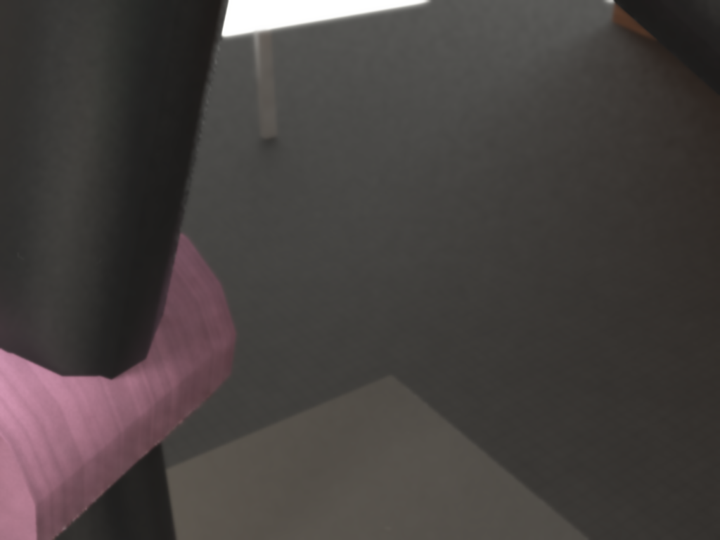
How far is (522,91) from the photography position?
395.8 cm

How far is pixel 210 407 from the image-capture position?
6.576ft

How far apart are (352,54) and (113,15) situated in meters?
4.425

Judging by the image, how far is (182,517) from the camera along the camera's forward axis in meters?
0.509

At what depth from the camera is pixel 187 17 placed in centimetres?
20.4

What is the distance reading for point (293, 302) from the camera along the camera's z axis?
2.397 metres

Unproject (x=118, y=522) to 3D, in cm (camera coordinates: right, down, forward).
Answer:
(-8.5, 8.8, 30.9)

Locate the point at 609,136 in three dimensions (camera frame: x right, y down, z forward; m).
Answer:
(0.982, -0.526, 3.463)

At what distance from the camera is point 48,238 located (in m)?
0.228

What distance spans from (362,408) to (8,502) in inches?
13.93

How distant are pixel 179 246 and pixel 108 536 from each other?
104mm

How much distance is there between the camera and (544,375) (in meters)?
2.100

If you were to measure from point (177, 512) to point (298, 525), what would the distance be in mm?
72

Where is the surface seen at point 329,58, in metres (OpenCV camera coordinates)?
(-0.154, -1.062, 4.430)

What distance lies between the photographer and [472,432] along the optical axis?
1920 mm

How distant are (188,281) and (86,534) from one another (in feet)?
0.307

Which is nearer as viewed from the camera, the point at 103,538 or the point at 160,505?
the point at 103,538

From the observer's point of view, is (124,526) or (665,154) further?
(665,154)

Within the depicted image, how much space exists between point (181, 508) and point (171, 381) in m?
0.245

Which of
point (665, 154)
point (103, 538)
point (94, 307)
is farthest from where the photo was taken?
point (665, 154)

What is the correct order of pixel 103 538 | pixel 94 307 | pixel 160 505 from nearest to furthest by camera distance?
pixel 94 307 → pixel 103 538 → pixel 160 505

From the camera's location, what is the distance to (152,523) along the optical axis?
326mm

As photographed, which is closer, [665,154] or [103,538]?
[103,538]
